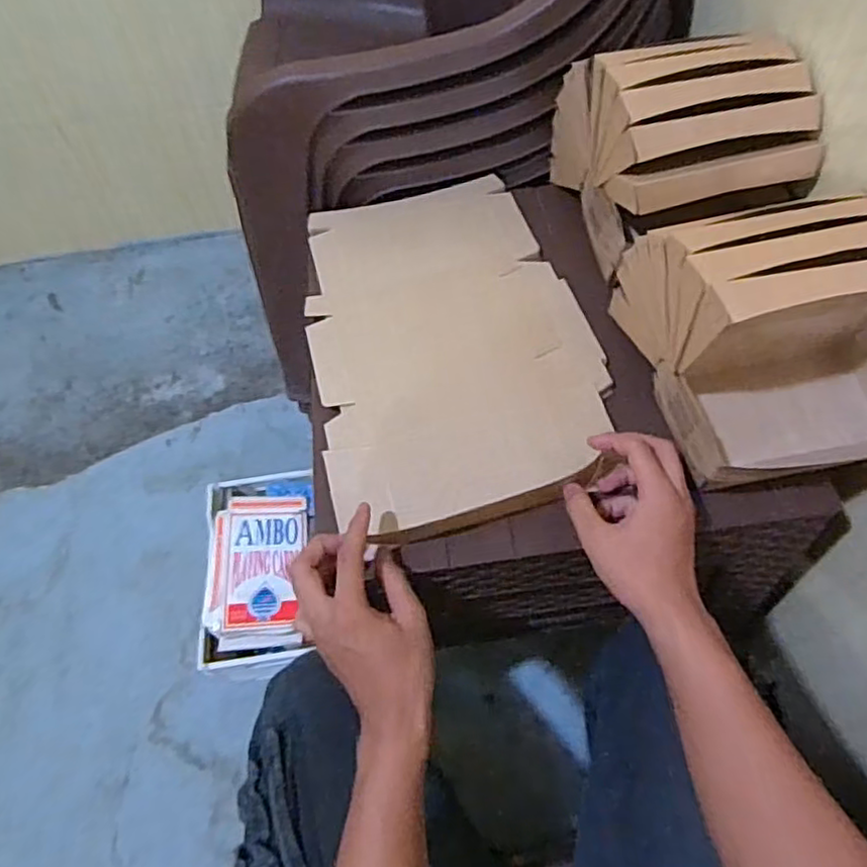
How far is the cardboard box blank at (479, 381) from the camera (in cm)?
67.9
